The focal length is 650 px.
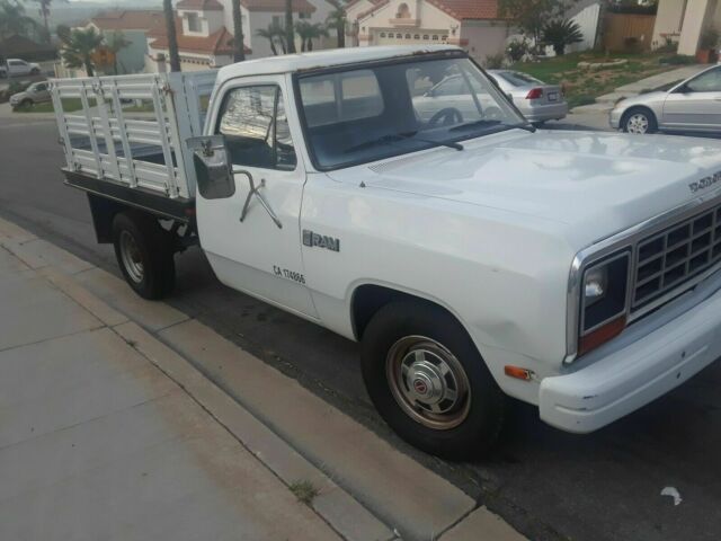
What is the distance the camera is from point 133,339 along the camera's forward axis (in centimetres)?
492

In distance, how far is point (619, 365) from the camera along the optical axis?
2605 mm

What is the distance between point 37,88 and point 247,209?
44319mm

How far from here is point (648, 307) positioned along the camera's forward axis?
2.84 metres

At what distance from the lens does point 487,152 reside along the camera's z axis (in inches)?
151

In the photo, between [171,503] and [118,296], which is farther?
[118,296]

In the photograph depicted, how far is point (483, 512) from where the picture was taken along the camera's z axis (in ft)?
9.73

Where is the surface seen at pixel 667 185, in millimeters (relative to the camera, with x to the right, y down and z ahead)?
(1360, -377, 2891)

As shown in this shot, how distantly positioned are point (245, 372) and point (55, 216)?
6631 mm

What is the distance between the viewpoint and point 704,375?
3965 millimetres

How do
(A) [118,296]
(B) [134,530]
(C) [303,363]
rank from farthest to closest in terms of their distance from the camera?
(A) [118,296]
(C) [303,363]
(B) [134,530]

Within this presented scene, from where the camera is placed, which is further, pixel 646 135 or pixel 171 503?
pixel 646 135

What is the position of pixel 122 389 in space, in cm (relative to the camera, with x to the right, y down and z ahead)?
(-154, 77, 422)

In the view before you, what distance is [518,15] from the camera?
98.3 ft

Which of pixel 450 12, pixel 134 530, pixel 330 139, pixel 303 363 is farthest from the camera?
pixel 450 12

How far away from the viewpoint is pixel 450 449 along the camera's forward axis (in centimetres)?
327

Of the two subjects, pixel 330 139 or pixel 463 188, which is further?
pixel 330 139

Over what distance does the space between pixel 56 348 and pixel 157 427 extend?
163 centimetres

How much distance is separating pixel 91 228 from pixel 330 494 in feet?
23.0

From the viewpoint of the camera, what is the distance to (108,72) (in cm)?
5353

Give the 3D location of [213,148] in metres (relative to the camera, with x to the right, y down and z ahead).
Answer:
(-0.83, -0.69, 3.67)

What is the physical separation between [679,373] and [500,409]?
0.78 meters

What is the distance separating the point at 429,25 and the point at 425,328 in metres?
34.8
